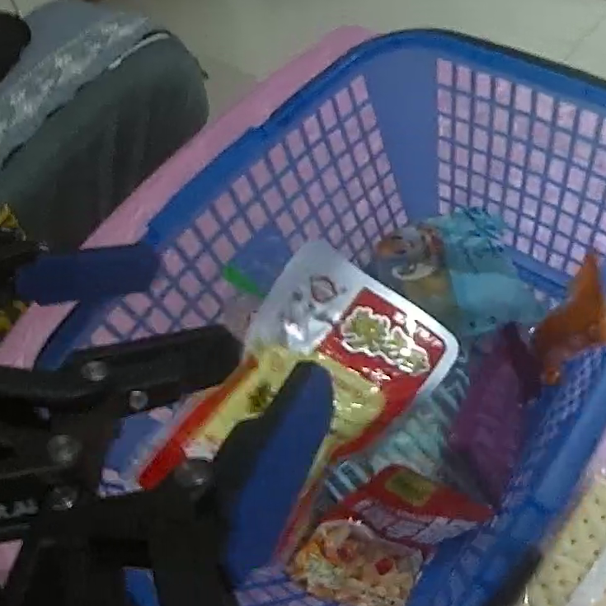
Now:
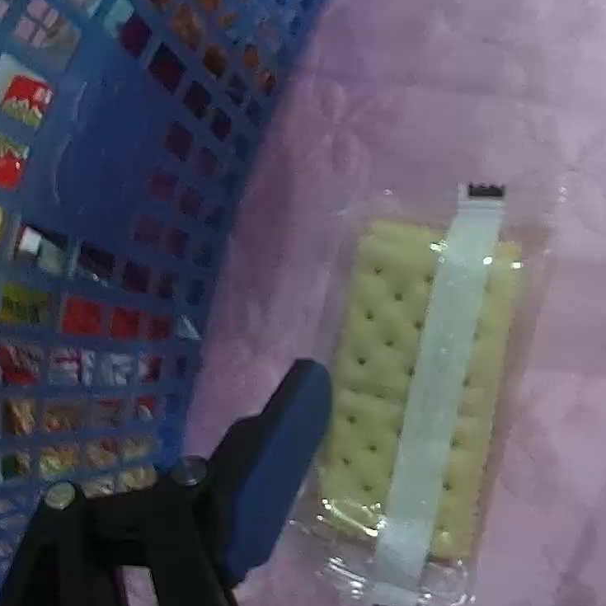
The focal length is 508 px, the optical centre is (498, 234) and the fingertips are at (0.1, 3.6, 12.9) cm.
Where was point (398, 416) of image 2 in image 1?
[582, 572]
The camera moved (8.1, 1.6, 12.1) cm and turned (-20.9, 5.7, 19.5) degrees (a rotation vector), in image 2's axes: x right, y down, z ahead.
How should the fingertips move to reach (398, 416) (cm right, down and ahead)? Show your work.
Same point in image 1: (582, 572)
Lens distortion: too large to triangulate
Estimated depth ≈ 10.7 cm
Right of the camera ≈ -2.2 cm
Down from the camera ≈ 4.1 cm
Offset = (right, down, depth) − fingertips = (-2.2, 4.1, 10.7) − (0.1, 3.6, 12.9) = (-2.3, 0.5, -2.2) cm
Would the fingertips close on that exact spot? maybe
